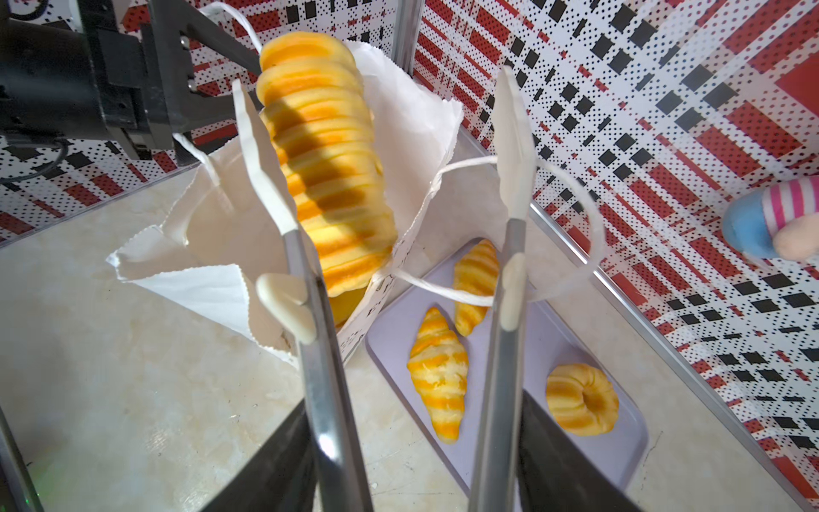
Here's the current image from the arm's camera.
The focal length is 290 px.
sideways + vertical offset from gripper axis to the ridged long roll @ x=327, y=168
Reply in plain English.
For a straight-on approach to the ridged long roll @ x=327, y=168, shift the end effector 4.2 centimetres left and 6.0 centimetres up.
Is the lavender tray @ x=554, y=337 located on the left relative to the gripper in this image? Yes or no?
no
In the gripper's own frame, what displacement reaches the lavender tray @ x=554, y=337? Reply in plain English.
In gripper coordinates, the offset from the fingertips to the lavender tray @ x=554, y=337 is 22.6 centimetres right, 23.4 centimetres down and 29.6 centimetres forward.
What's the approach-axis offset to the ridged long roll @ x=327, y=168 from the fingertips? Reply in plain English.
Along the tool axis, the ridged long roll @ x=327, y=168 sits beyond the tool tip by 7.8 centimetres.
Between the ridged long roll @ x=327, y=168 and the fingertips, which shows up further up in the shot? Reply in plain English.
The ridged long roll @ x=327, y=168 is further up in the shot.
